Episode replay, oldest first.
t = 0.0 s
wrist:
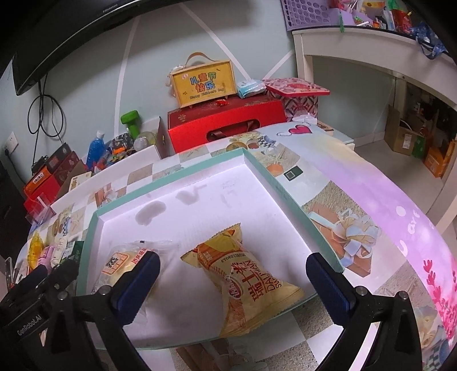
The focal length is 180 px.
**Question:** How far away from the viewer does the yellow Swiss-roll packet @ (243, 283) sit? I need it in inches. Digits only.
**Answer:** 4.4

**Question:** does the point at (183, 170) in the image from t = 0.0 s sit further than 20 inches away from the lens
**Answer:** no

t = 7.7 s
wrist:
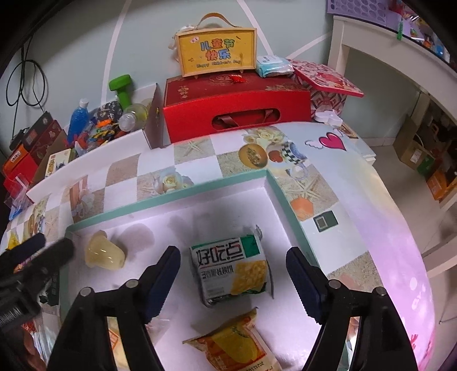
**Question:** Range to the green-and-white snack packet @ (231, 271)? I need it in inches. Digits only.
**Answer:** 5.4

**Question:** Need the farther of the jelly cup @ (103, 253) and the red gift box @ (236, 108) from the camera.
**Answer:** red gift box

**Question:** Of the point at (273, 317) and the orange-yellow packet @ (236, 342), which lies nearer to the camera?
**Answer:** orange-yellow packet @ (236, 342)

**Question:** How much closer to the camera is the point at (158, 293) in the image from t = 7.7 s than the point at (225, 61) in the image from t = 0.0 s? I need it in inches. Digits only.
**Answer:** 14.1

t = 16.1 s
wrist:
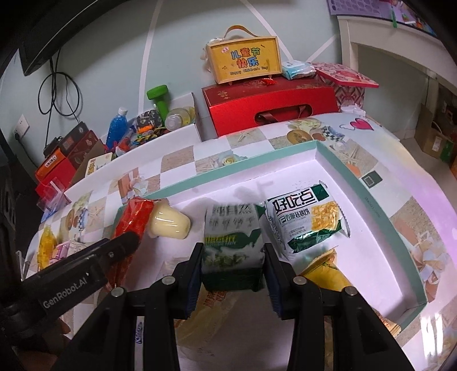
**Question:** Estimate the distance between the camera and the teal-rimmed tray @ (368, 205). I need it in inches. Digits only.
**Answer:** 5.4

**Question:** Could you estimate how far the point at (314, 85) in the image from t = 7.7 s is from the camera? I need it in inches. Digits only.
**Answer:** 12.3

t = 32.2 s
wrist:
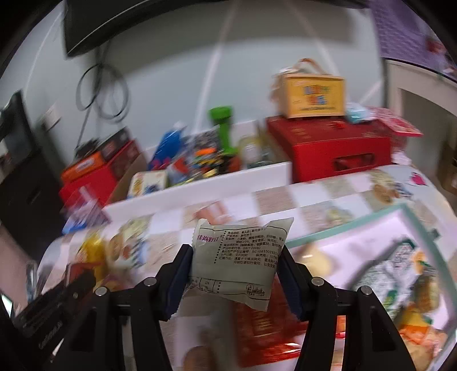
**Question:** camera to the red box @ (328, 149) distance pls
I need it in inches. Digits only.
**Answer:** 13.2

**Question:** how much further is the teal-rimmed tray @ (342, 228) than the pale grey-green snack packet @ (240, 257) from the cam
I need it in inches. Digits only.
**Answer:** 3.2

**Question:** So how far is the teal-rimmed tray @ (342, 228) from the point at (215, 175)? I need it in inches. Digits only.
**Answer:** 12.6

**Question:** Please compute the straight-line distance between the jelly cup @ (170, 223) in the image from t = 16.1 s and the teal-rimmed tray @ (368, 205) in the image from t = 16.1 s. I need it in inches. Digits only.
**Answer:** 8.1

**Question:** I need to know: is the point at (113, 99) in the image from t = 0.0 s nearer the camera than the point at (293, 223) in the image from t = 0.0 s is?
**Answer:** no

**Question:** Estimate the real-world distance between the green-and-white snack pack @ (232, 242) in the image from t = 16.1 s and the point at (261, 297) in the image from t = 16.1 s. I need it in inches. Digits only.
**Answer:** 2.7

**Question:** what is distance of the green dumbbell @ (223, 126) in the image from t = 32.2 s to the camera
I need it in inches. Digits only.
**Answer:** 19.6

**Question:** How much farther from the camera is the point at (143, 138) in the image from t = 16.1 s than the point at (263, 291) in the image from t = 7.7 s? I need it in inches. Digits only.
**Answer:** 12.0

